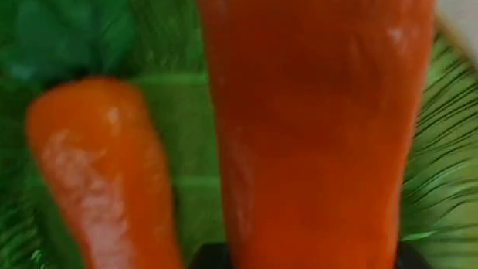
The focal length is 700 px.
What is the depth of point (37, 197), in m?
0.266
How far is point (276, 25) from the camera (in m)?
0.078
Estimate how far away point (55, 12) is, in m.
0.237
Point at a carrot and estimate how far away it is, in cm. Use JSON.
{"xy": [114, 177], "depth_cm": 22.3}
